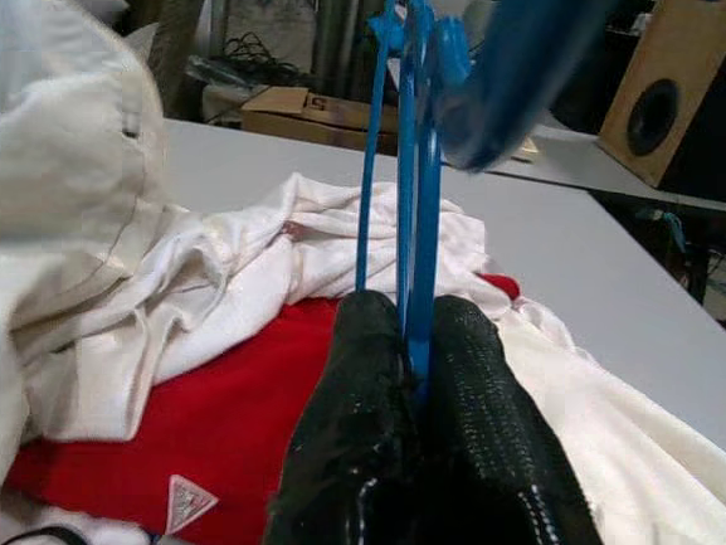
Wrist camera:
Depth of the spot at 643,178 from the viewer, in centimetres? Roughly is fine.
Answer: 78 cm
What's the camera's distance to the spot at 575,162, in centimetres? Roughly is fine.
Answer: 80 cm
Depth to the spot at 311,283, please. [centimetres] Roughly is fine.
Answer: 29 cm
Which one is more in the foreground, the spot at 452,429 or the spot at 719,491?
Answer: the spot at 452,429
